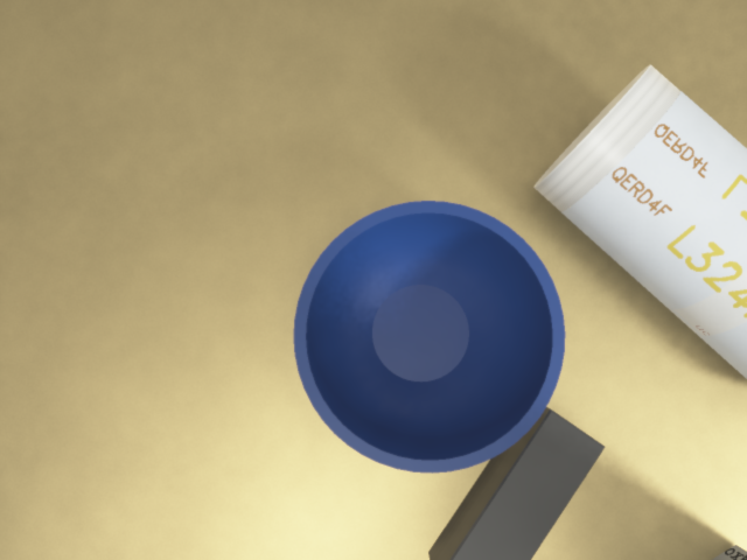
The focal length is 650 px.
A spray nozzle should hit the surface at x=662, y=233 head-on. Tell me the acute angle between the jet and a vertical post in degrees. About 44 deg
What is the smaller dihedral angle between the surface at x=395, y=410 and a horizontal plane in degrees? About 45 deg
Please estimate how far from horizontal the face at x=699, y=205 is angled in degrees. About 14 deg
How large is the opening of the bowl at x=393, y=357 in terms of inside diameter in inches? About 3.6 inches
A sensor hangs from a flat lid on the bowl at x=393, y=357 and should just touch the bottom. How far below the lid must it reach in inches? About 1.8 inches
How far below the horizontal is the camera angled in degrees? About 86 deg
